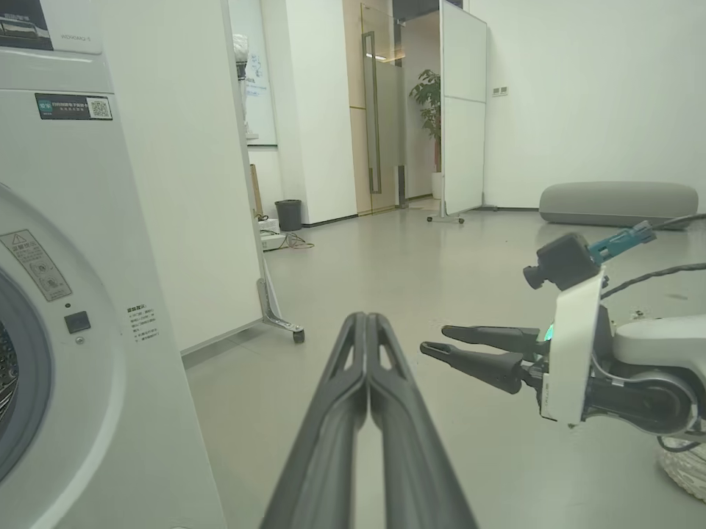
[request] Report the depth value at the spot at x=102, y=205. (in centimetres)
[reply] The camera is 38.3 centimetres from the spot at x=102, y=205.
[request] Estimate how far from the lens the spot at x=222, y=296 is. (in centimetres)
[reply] Around 123.1 centimetres.
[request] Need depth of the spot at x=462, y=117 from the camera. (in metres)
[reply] Its depth is about 3.480 metres.
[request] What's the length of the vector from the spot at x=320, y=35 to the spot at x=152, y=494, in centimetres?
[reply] Estimated: 363.0 centimetres.
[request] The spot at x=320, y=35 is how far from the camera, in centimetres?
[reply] Roughly 325.5 centimetres from the viewpoint.
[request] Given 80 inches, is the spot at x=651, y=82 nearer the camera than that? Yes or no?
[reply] No
